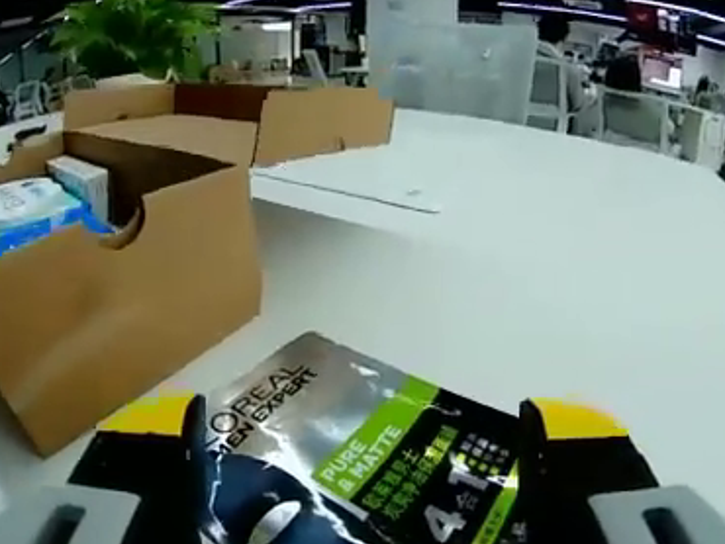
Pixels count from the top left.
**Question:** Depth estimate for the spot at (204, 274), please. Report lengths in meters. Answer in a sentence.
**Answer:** Seen from the camera, the spot at (204, 274) lies at a depth of 0.20 m.

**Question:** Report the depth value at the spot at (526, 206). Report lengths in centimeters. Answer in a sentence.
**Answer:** The estimated depth of the spot at (526, 206) from the camera is 41 cm.

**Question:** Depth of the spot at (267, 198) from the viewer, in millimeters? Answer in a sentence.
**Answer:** The z-distance from the camera to the spot at (267, 198) is 412 mm.

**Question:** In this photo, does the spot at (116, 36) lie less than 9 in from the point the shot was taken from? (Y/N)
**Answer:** N

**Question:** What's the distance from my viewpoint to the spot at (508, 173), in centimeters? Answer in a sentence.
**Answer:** Measured from the camera, the spot at (508, 173) is 51 cm away.

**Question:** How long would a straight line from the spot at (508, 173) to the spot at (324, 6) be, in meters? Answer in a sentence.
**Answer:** The vector from the spot at (508, 173) to the spot at (324, 6) has a length of 4.46 m.

